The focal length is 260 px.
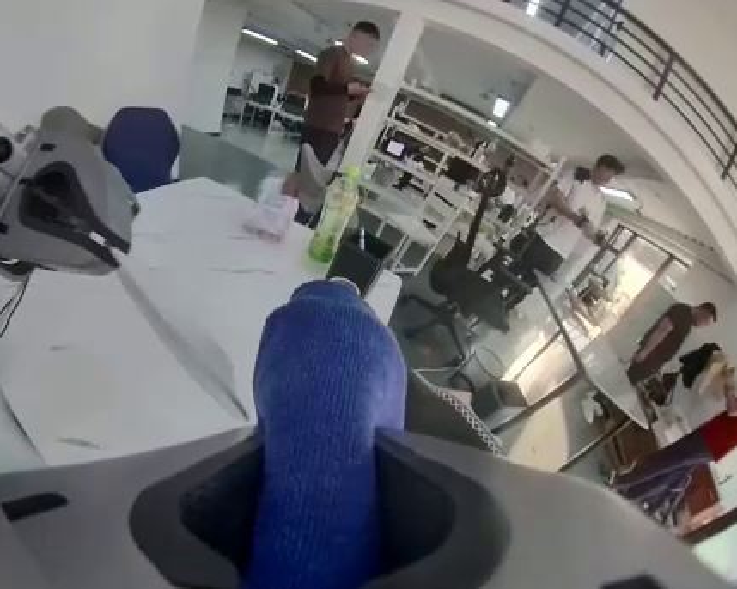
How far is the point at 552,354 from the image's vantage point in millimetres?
2801

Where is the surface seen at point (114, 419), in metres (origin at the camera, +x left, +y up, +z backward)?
(0.286, -0.148, -0.192)

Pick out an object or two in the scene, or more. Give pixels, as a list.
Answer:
- blue cloth (318,376)

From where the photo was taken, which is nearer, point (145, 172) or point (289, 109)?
point (145, 172)

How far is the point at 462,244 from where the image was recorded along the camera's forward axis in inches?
64.59

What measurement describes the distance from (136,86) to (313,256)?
2060 mm

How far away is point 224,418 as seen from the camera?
267mm

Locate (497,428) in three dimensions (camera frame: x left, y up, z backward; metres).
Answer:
(-0.709, -0.704, -1.264)

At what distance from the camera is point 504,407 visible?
4.148ft

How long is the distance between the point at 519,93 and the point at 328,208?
4.62 meters

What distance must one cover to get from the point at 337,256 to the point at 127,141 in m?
1.41

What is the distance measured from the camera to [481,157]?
8.799 feet

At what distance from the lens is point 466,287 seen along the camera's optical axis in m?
1.63

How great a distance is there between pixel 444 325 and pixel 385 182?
7.697ft

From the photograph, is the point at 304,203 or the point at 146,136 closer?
the point at 146,136

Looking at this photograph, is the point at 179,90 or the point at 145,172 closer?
the point at 145,172

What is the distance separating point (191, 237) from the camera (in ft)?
1.53

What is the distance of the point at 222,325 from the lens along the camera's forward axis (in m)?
0.36
